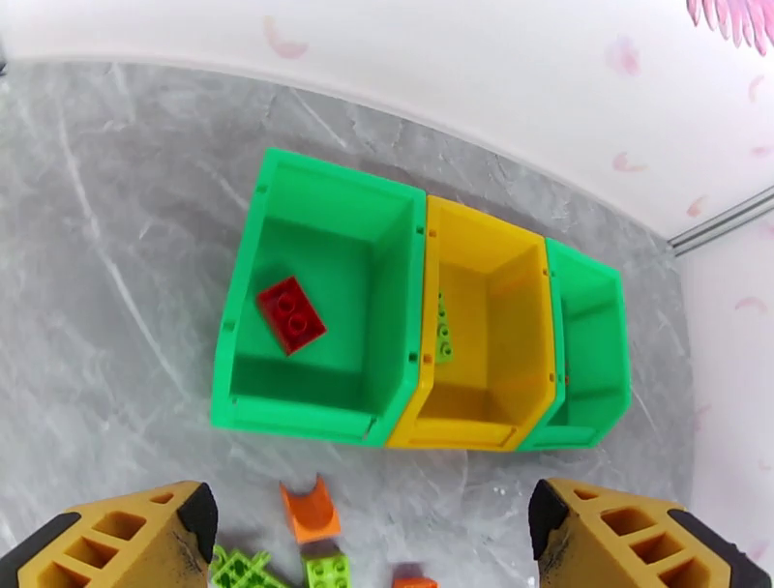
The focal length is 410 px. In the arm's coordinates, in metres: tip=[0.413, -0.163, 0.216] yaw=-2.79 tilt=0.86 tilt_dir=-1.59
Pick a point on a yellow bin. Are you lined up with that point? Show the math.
Yellow bin: pixel (482, 398)
Spot straight below the gripper: (266, 453)
Offset right in the image ≈ 0.187 m
Offset up in the image ≈ 0.046 m
Image right, in the arm's axes = (cos(yaw), sin(yaw)) = (cos(-2.79), sin(-2.79)) = (-0.939, -0.344)
Image up, in the arm's axes = (-sin(yaw), cos(yaw)) = (0.344, -0.939)
Move = offset right × image right + offset up × image up = 0.187 × (-0.939, -0.344) + 0.046 × (0.344, -0.939) = (-0.160, -0.108) m
New position = tip + move = (0.413, -0.163) + (-0.160, -0.108) = (0.253, -0.271) m
Distance to move = √((-0.160)² + (-0.108)²) = 0.193 m
Lined up (within 0.02 m)? 0.193 ≥ 0.02, so no
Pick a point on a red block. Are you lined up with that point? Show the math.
Red block: pixel (294, 321)
Spot straight below the gripper: (266, 453)
Offset right in the image ≈ 0.014 m
Offset up in the image ≈ 0.096 m
Image right, in the arm's axes = (cos(yaw), sin(yaw)) = (cos(-2.79), sin(-2.79)) = (-0.939, -0.344)
Image up, in the arm's axes = (-sin(yaw), cos(yaw)) = (0.344, -0.939)
Move = offset right × image right + offset up × image up = 0.014 × (-0.939, -0.344) + 0.096 × (0.344, -0.939) = (0.020, -0.095) m
New position = tip + move = (0.413, -0.163) + (0.020, -0.095) = (0.433, -0.258) m
Distance to move = √(0.020² + (-0.095)²) = 0.097 m
Lined up (within 0.02 m)? 0.097 ≥ 0.02, so no
